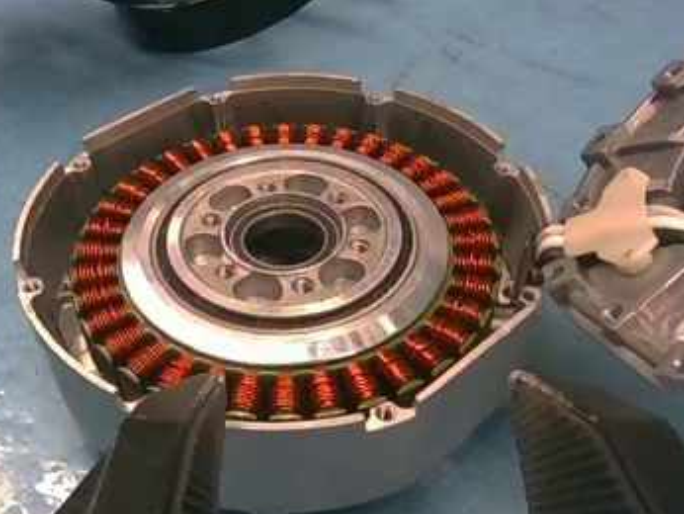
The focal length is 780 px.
Question: How distant is the point at 354,315 from the point at 645,121?
A: 6.7 cm B: 4.6 cm C: 3.2 cm
Answer: A

Question: Depth to the point at 657,275, please.
A: 8.3 cm B: 11.7 cm
Answer: B

Question: Guess how far the point at 683,376 is from the lens.
A: 9.5 cm B: 6.6 cm
Answer: A

Question: Need depth of the point at 645,121 from the camera.
A: 108.1 cm B: 15.2 cm C: 56.3 cm D: 29.3 cm
Answer: B

Question: From the camera, how far is the point at 103,200?
A: 15.9 cm B: 7.6 cm
Answer: A

Question: How far off is the point at 354,315 from whoever took this picture?
A: 9.0 cm B: 30.1 cm C: 13.4 cm D: 20.1 cm
Answer: C

Question: depth of the point at 341,220
A: 30.8 cm B: 15.1 cm C: 7.4 cm
Answer: B

Question: How far into the scene is the point at 404,325, counting from the camera?
A: 6.2 cm B: 2.9 cm C: 1.3 cm D: 13.4 cm
Answer: D

